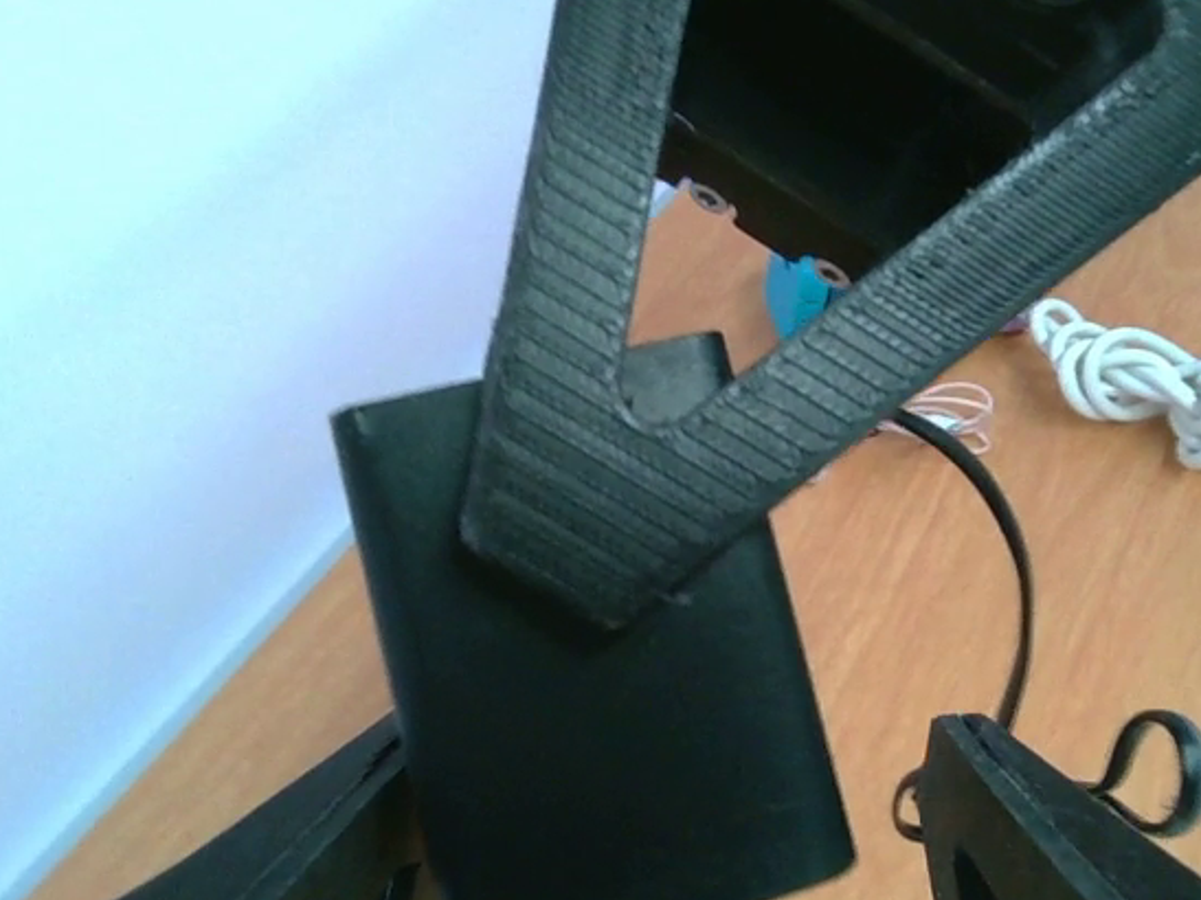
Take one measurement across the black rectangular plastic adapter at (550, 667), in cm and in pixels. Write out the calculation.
Actual size ≈ 3.3 cm
Opposite edges: (398, 706), (790, 608)
Apparent size = √((790 - 398)² + (706 - 608)²) = 404 px
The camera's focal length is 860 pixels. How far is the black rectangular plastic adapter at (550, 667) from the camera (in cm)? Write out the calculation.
Depth = focal length × actual size / apparent size = 860 × 3.3 / 404 = 7.0 cm
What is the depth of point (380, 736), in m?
0.084
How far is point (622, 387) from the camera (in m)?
0.067
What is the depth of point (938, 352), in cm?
6.6
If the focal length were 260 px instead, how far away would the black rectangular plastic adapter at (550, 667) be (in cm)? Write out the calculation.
Depth = focal length × actual size / apparent size = 260 × 3.3 / 404 = 2.1 cm
